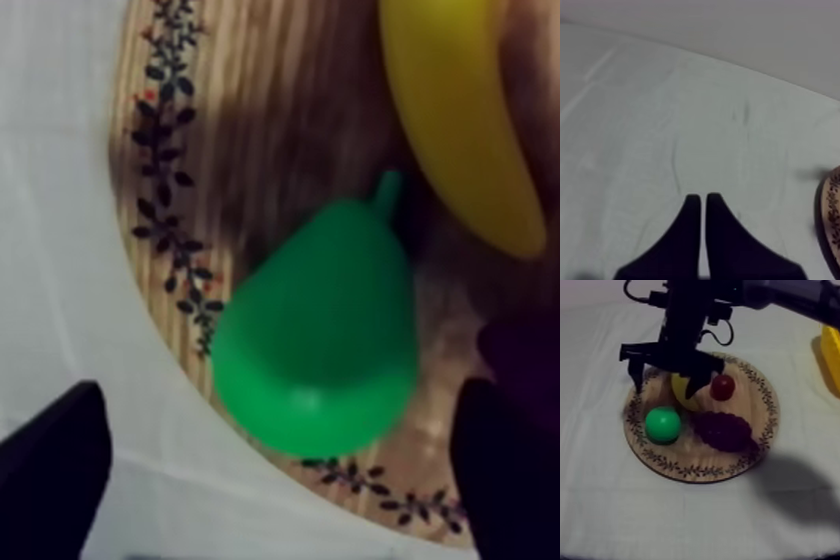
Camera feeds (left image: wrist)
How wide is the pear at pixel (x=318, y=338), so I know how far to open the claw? 6.3 centimeters.
